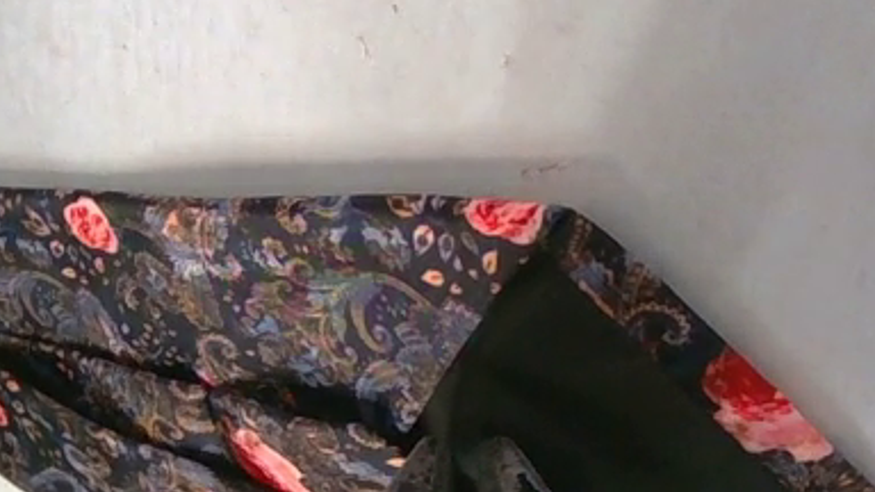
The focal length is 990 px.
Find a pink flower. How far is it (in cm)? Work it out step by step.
Pixel: (759, 417)
Endpoints: (710, 368), (803, 461)
Apparent size = √((803 − 710)² + (461 − 368)²) = 132 px
Actual size ≈ 1.6 cm
Distance = focal length × actual size ÷ apparent size = 990 × 1.6 ÷ 132 = 12.0 cm
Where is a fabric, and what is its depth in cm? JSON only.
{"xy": [181, 354], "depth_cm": 17.0}
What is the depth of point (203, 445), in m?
0.178
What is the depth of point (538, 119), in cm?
12.1
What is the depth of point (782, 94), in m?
0.105
